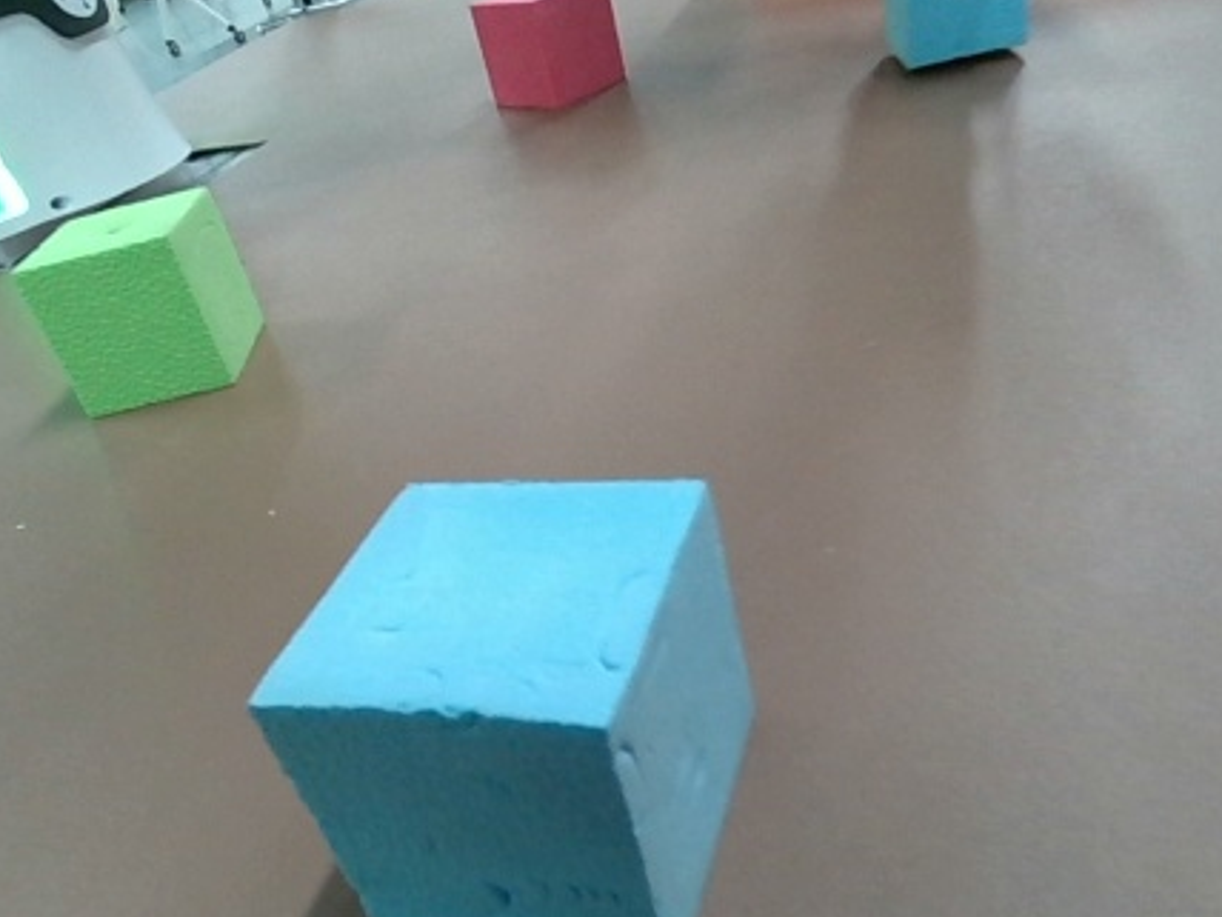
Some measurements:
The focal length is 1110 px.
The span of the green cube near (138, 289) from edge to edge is 8.0 cm.
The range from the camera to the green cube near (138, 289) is 40.4 cm.
